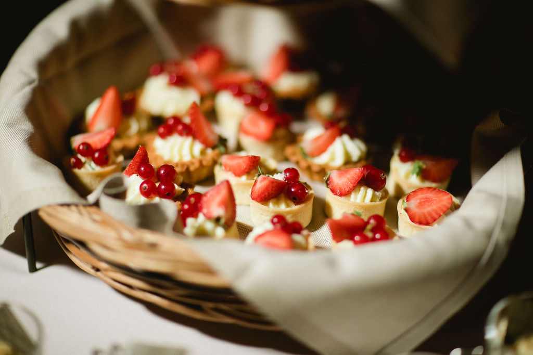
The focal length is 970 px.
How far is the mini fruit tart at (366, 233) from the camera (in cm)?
55.2
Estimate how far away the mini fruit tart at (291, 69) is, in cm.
75.8
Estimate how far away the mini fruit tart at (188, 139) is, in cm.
64.8
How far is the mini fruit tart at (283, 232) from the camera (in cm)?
54.5
